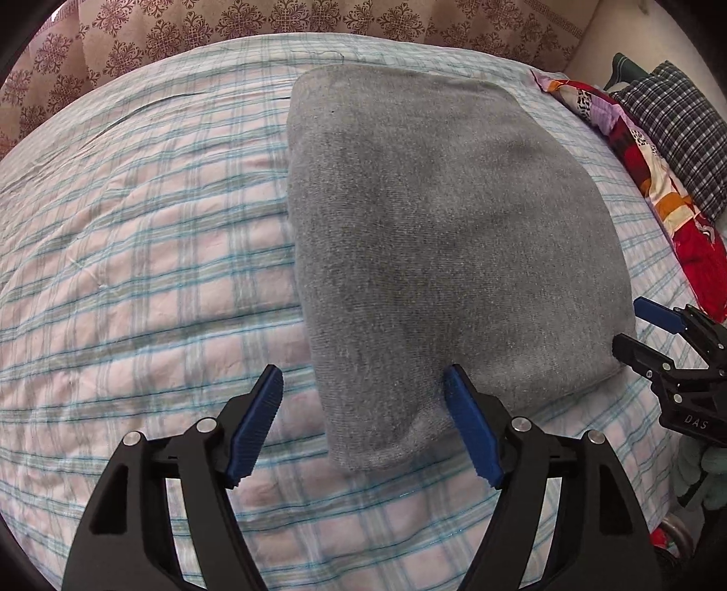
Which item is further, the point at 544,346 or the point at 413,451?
the point at 544,346

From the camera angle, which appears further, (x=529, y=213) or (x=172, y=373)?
(x=529, y=213)

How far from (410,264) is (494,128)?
15.1 cm

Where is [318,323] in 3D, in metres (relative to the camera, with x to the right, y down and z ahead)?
(-0.014, 0.009, 0.095)

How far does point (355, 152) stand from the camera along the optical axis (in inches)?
4.39

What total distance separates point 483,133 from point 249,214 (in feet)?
0.552

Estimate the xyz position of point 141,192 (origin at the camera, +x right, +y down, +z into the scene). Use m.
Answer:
(-0.170, -0.082, 0.156)

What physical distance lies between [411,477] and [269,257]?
137mm

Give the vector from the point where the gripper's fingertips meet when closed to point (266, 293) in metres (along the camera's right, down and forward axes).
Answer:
(-0.049, -0.037, 0.011)

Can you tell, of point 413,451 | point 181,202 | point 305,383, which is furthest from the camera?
point 181,202

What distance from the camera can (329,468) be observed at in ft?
0.370

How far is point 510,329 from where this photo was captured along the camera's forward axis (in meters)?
0.117

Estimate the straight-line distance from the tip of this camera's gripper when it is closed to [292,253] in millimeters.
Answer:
74

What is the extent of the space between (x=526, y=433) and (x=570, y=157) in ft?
0.775

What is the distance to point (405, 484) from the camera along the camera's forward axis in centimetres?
11.1

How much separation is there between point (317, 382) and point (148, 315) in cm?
10.8

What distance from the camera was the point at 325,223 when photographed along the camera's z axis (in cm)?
9.9

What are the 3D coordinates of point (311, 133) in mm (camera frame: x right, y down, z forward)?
(-23, -77, 113)

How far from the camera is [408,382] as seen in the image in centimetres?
9.4

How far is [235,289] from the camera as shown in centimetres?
13.9

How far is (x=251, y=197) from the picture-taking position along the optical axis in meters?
0.164

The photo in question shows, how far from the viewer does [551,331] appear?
120 mm

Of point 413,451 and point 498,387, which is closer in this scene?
point 413,451

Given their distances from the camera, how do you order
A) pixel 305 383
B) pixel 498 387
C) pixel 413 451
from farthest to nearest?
1. pixel 305 383
2. pixel 498 387
3. pixel 413 451

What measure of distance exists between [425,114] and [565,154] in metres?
0.136

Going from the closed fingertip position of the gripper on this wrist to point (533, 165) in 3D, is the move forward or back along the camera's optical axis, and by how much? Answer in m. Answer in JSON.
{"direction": "forward", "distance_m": 0.026}

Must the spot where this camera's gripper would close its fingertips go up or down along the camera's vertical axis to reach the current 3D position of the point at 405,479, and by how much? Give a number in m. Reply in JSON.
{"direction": "down", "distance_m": 0.052}
